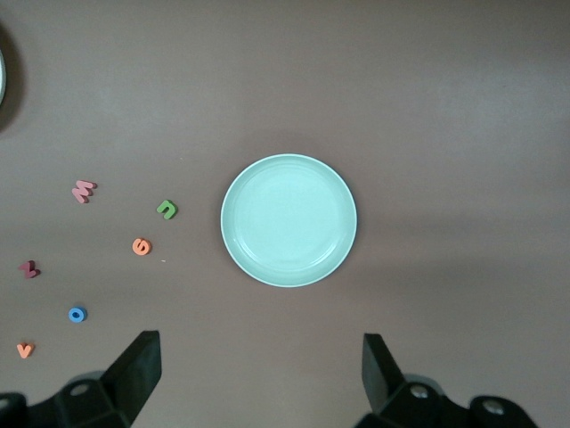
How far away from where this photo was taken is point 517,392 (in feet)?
1.88

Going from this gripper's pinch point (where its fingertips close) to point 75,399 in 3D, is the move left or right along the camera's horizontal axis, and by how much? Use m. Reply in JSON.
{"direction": "left", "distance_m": 0.051}

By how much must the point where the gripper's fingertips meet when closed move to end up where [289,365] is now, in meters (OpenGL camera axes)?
(0.015, -0.189, -0.408)

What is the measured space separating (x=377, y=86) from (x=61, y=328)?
63.2 centimetres

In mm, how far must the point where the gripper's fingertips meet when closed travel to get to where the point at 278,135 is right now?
384

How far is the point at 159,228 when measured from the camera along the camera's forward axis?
1.751ft

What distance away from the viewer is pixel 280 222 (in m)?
0.52

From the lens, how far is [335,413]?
58.6 cm

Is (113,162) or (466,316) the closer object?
(113,162)

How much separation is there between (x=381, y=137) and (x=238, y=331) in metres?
0.38

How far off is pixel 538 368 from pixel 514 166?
33.9 cm

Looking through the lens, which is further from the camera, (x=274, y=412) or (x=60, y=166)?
(x=274, y=412)

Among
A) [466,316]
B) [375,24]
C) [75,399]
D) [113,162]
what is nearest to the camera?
[75,399]

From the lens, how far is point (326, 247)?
526 millimetres

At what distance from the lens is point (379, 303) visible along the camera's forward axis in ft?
1.80

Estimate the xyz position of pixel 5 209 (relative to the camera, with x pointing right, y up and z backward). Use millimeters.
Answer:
(-439, 8, -532)

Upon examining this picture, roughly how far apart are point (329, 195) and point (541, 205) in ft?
1.06

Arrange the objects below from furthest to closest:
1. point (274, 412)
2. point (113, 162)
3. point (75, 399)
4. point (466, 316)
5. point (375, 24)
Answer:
point (274, 412) → point (466, 316) → point (113, 162) → point (375, 24) → point (75, 399)

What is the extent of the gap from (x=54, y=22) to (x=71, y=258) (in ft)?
1.14

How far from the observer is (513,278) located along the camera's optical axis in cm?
53.7

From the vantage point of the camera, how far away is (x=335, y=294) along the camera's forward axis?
1.796 feet

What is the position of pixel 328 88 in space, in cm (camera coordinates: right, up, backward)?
(5.9, 18.1, -49.2)

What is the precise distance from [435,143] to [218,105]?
12.67 inches

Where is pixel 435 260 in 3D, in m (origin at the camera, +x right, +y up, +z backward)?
(0.230, -0.071, -0.535)

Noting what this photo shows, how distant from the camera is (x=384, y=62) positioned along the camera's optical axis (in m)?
0.48

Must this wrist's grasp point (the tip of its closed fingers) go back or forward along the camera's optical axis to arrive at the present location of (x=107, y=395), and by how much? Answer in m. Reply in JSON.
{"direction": "back", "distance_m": 0.054}

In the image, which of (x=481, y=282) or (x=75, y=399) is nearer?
(x=75, y=399)
